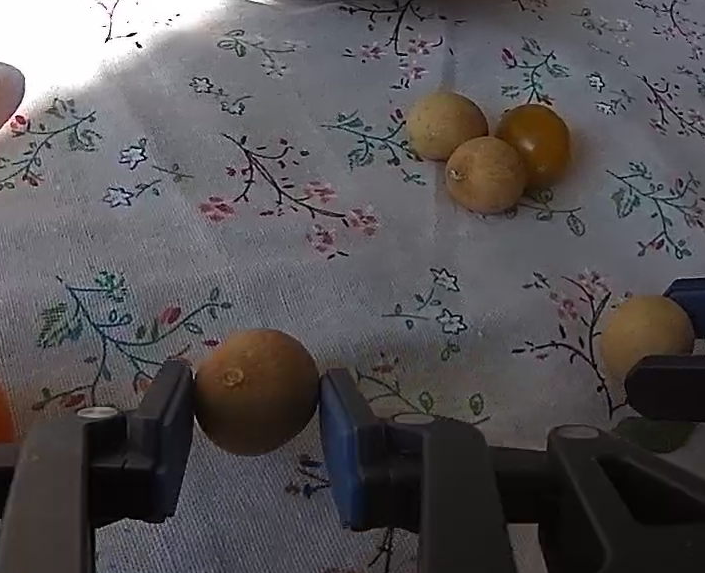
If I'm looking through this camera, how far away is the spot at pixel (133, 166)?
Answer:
roughly 21.4 centimeters
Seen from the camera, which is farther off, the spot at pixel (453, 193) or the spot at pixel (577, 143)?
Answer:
the spot at pixel (577, 143)
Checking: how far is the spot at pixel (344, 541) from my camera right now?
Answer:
roughly 15.8 centimeters
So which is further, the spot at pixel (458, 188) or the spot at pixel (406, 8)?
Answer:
the spot at pixel (406, 8)
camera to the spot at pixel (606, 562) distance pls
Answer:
roughly 7.0 centimeters
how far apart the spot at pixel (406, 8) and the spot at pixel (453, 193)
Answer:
roughly 11.0 centimeters
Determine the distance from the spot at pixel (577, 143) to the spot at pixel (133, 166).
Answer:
roughly 16.2 centimeters
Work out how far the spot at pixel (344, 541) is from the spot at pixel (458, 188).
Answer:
roughly 11.9 centimeters
